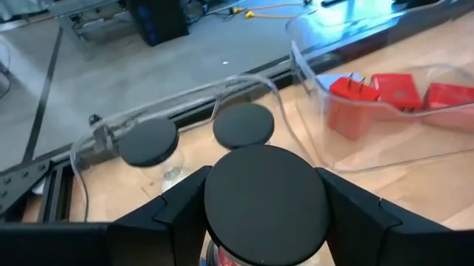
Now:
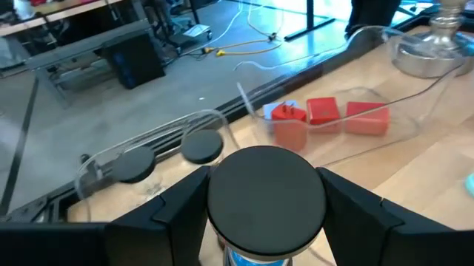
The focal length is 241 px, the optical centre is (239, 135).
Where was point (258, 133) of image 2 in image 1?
[306, 111]
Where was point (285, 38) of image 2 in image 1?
[322, 3]
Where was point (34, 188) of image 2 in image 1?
[56, 137]
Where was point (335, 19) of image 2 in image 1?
out of view
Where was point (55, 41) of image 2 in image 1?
out of view
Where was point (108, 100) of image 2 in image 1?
[130, 55]
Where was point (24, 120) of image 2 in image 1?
[49, 69]
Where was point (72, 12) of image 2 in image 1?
out of view
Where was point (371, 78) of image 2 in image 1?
[458, 54]
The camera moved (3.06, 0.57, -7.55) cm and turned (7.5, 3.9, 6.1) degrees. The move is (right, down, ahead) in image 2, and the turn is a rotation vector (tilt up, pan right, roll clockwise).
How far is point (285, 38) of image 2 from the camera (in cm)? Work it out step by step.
Match in image 1: (322, 3)
Lens distortion: small
Without the rotation = (322, 3) rotated by (-7.5, -3.9, -6.1) degrees = (288, 37)
Shift in x = 288 - 285 = 3 px, too small to triangulate
Depth ≈ 288.8 cm
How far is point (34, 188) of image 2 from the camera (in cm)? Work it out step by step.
Match in image 1: (56, 137)
Lens distortion: small
Without the rotation = (56, 137) rotated by (-7.5, -3.9, -6.1) degrees = (29, 192)
Shift in x = 29 - 34 = -5 px, too small to triangulate
Depth ≈ 166.3 cm
